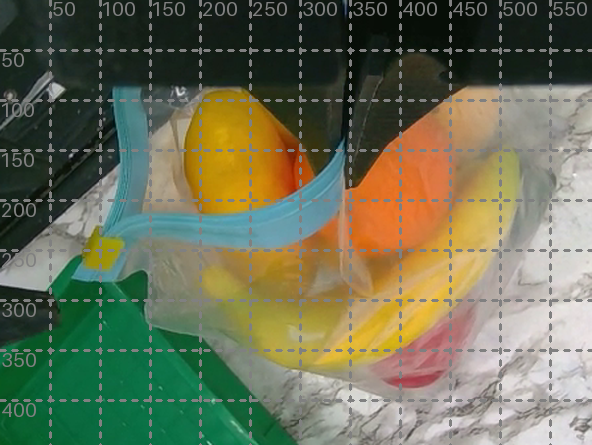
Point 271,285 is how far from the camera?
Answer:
0.222 meters
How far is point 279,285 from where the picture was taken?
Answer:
0.222 meters
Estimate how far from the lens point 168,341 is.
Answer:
0.356 meters
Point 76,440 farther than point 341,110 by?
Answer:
0.363 meters
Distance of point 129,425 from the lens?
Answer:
0.439 meters
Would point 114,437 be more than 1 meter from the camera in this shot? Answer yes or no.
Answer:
no
